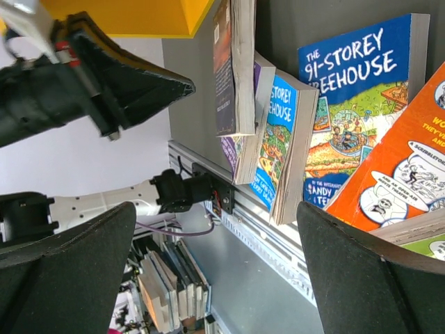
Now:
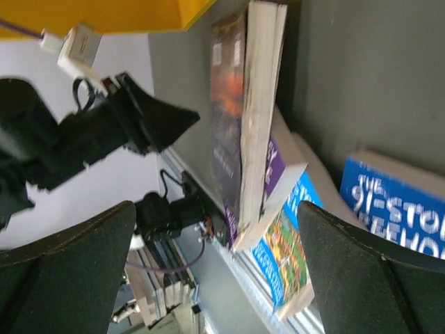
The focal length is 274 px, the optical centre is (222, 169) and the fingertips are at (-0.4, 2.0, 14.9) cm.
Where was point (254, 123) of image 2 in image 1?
[241, 52]
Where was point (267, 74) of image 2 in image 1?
[246, 18]
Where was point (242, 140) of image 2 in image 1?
[233, 66]
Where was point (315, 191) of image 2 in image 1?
[285, 82]
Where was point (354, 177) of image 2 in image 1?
[304, 58]
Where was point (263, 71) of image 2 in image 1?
[243, 16]
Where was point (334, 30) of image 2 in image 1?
out of view
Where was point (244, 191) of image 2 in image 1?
[238, 104]
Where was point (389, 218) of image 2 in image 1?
[328, 71]
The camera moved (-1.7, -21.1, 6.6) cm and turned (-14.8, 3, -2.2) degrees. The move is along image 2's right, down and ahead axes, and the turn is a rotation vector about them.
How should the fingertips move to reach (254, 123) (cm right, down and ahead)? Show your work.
Match in image 1: (241, 52)
Lens distortion: small
Without the rotation = (241, 52) rotated by (14.8, -3, 2.2) degrees = (235, -43)
Parallax in y = -43 - 123 = -166 px
Pixels from centre = -43 - 169 = -212 px
Depth = (focal length * move down - pixels from centre * move ahead) / parallax = (274 * (-21.1) - (-212) * 6.6) / (-166) = (-5781.4 - (-1399.2)) / (-166) = -4382.2 / (-166) = 26.4 cm
Right of the camera = (x - centre x) * depth / focal length = (254 - 222) * 26.4 / 274 = 3.1 cm
Down from the camera = (y - centre y) * depth / focal length = (123 - 169) * 26.4 / 274 = -4.4 cm
From the fingertips = (right, down, depth) - fingertips = (3.1, -4.4, 26.4) - (-0.4, 2.0, 14.9) = (3.5, -6.4, 11.5) cm
Between the fingers? no
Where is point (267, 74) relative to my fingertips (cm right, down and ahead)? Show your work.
Match in image 1: (246, 18)
Lens distortion: small
Without the rotation = (246, 18) rotated by (14.8, -3, 2.2) degrees = (244, -90)
Parallax in y = -90 - 74 = -164 px
Pixels from centre = -90 - 169 = -259 px
Depth = (focal length * move down - pixels from centre * move ahead) / parallax = (274 * (-21.1) - (-259) * 6.6) / (-164) = (-5781.4 - (-1709.4)) / (-164) = -4072 / (-164) = 24.8 cm
Right of the camera = (x - centre x) * depth / focal length = (267 - 222) * 24.8 / 274 = 4.1 cm
Down from the camera = (y - centre y) * depth / focal length = (74 - 169) * 24.8 / 274 = -8.6 cm
From the fingertips = (right, down, depth) - fingertips = (4.1, -8.6, 24.8) - (-0.4, 2.0, 14.9) = (4.5, -10.6, 9.9) cm
Between the fingers? no
